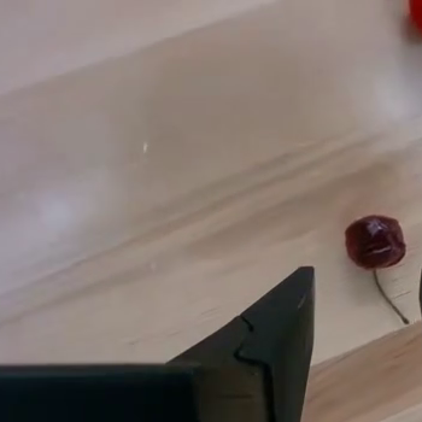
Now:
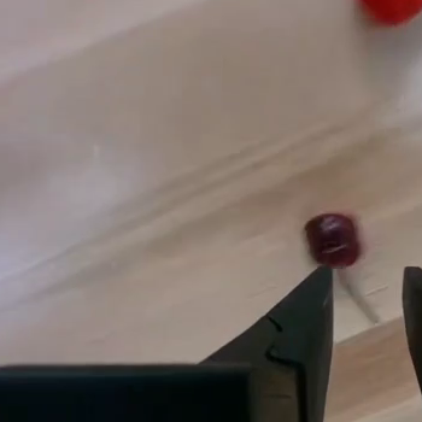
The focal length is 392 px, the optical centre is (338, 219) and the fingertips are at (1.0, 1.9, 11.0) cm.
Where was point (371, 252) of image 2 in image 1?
[407, 255]
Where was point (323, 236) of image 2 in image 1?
[370, 237]
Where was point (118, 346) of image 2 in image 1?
[151, 349]
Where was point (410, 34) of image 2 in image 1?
out of view
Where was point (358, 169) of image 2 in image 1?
[398, 174]
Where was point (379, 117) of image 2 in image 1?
[419, 126]
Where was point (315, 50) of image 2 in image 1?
[363, 61]
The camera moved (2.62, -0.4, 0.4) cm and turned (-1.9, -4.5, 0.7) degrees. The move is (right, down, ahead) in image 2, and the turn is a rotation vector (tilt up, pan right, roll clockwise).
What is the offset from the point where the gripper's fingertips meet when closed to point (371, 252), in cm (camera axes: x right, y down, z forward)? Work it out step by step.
Same point in image 1: (407, 255)
Lens distortion: small
With the camera's turn undone = (407, 255) rotated by (1.9, 4.5, -0.7) degrees = (439, 241)
Disparity in x = 439 − 371 = 68 px
Pixels from centre = 439 − 338 = 101 px
Depth = (focal length × move right − pixels from centre × move ahead) ÷ disparity = (392 × 2.62 − 101 × 0.4) ÷ 68 = (1027.04 − 40.4) ÷ 68 = 986.64 ÷ 68 = 14.5 cm
Right of the camera = (x − centre x) × depth ÷ focal length = (371 − 338) × 14.5 ÷ 392 = 1.2 cm
Down from the camera = (y − centre y) × depth ÷ focal length = (252 − 219) × 14.5 ÷ 392 = 1.2 cm
From the fingertips = (right, down, depth) − fingertips = (1.2, 1.2, 14.5) − (1.0, 1.9, 11.0) = (0.2, -0.7, 3.5) cm
If I closed now, would that point be between the fingertips? no
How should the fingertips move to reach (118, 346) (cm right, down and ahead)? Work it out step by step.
Same point in image 1: (151, 349)
Lens distortion: small
With the camera's turn undone = (151, 349) rotated by (1.9, 4.5, -0.7) degrees = (191, 333)
Disparity in x = 191 − 118 = 73 px
Pixels from centre = 191 − 338 = -147 px
Depth = (focal length × move right − pixels from centre × move ahead) ÷ disparity = (392 × 2.62 − (-147) × 0.4) ÷ 73 = (1027.04 − (-58.8)) ÷ 73 = 1085.84 ÷ 73 = 14.9 cm
Right of the camera ≈ -8.5 cm
Down from the camera ≈ 4.9 cm
From the fingertips = (right, down, depth) − fingertips = (-8.5, 4.9, 14.9) − (1.0, 1.9, 11.0) = (-9.5, 3.0, 3.9) cm
If I closed now, would that point be between the fingertips? no
